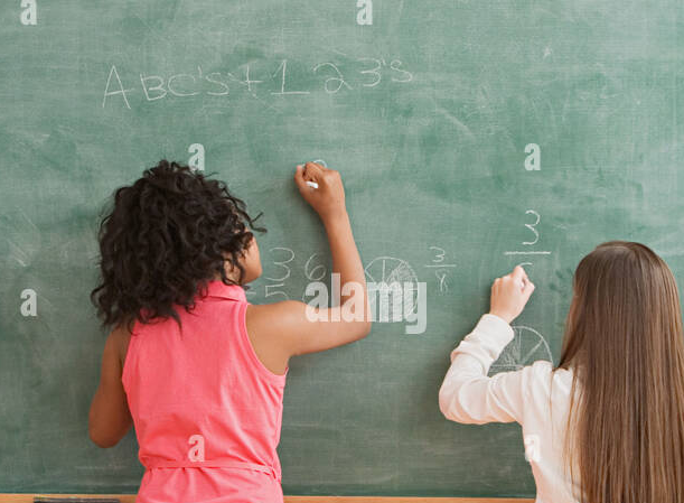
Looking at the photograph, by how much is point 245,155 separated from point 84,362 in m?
0.67

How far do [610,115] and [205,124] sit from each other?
3.38ft

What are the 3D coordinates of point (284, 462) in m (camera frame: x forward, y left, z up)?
(2.84, 0.14, -0.53)

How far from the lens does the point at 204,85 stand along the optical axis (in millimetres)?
2969

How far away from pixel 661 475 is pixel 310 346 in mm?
820

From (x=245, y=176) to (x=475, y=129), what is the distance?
1.95ft

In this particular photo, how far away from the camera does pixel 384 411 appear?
2852 mm

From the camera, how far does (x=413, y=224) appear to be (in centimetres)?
291

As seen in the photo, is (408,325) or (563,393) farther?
(408,325)

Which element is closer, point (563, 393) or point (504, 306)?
point (563, 393)

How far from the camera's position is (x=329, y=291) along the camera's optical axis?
2873mm

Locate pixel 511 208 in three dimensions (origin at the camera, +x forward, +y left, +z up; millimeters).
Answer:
(2904, -429, 106)

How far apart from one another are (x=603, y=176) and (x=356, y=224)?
0.64m

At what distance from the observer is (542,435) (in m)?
2.40

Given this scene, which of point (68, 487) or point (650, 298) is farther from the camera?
point (68, 487)

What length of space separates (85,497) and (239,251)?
0.75m

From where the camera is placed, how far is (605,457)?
2286 millimetres

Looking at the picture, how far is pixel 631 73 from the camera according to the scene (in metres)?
2.93

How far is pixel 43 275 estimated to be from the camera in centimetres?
293

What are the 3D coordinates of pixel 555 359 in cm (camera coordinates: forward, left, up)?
(284, -54, -27)

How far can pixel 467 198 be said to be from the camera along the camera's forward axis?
2911 millimetres
